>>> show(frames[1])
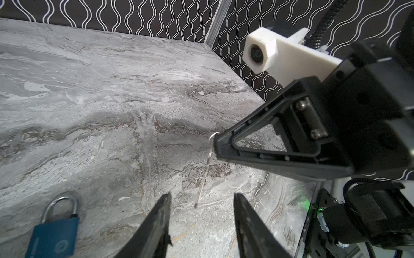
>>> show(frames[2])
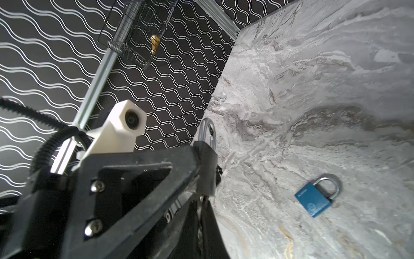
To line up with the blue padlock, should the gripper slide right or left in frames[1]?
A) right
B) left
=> B
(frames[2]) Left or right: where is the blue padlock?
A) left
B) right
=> B
